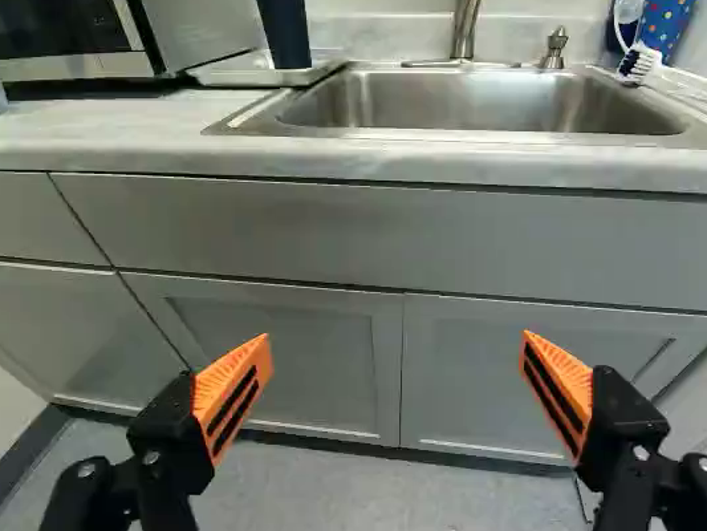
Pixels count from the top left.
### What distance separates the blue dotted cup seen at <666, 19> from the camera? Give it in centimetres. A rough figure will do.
Roughly 51 cm.

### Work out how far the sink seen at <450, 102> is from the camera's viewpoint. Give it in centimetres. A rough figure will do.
The camera is 68 cm from the sink seen at <450, 102>.

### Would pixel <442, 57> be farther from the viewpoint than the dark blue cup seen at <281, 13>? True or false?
True

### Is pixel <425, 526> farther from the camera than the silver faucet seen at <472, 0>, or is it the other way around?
Pixel <425, 526> is more distant.

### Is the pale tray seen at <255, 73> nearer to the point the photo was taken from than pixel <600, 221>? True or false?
False

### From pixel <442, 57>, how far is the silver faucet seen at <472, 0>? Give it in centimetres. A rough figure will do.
They're about 13 cm apart.

